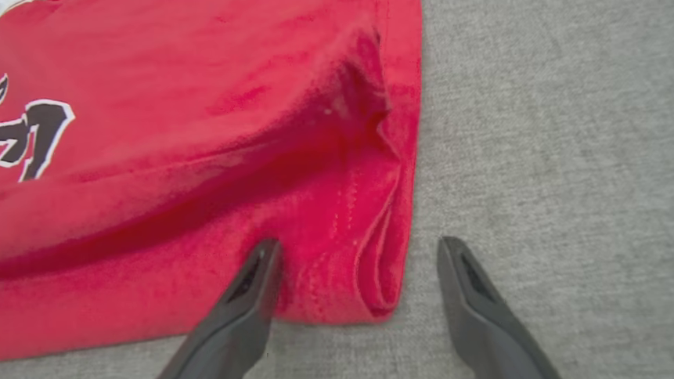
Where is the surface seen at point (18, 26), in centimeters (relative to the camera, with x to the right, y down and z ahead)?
(-20.5, -10.5, 25.6)

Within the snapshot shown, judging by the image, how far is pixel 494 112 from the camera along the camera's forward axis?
4.49 inches

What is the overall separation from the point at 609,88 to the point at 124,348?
0.16m

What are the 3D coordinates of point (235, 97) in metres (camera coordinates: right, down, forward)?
(-0.037, -0.034, 0.145)

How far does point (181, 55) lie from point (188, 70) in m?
0.01

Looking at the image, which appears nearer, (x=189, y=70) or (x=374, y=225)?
(x=374, y=225)

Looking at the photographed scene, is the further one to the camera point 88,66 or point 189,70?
point 88,66

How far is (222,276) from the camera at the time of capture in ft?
0.35

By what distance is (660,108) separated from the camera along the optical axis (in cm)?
10.0

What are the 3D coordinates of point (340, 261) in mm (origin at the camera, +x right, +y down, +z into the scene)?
(1, 18, 97)

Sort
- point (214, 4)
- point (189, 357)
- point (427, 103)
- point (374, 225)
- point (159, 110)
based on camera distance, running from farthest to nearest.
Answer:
point (214, 4) > point (159, 110) > point (427, 103) > point (374, 225) > point (189, 357)

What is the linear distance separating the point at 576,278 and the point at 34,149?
0.20 meters

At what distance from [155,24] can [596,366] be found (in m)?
0.23

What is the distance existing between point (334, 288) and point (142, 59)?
0.15 meters

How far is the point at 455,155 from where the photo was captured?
110 mm

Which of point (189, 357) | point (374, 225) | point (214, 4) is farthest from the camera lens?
point (214, 4)

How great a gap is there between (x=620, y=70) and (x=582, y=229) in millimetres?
53

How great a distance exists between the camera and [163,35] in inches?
7.48

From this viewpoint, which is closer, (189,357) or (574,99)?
(189,357)

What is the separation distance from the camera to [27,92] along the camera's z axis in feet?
0.66

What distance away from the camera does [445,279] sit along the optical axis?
90mm

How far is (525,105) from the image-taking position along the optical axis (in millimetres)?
113

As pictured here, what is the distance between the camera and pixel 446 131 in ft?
0.38
